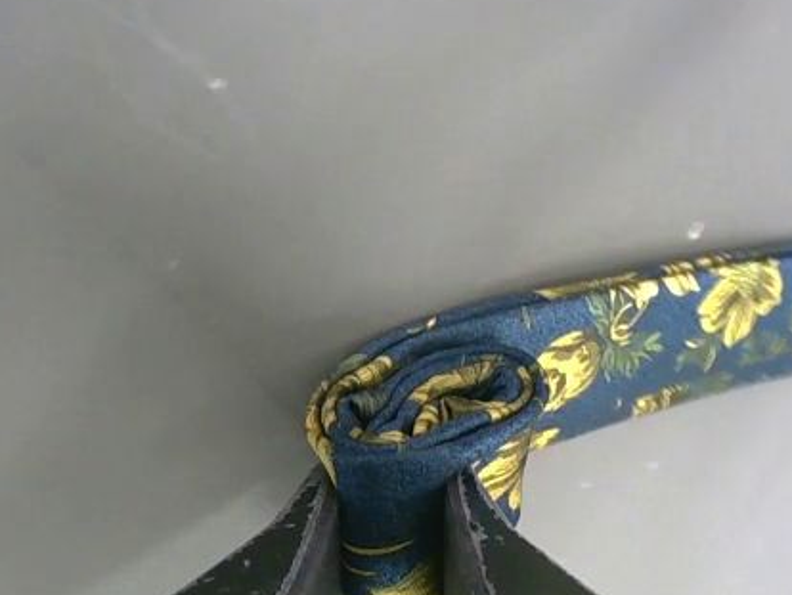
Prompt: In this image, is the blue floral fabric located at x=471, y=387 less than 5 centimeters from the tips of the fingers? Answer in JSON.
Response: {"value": true}

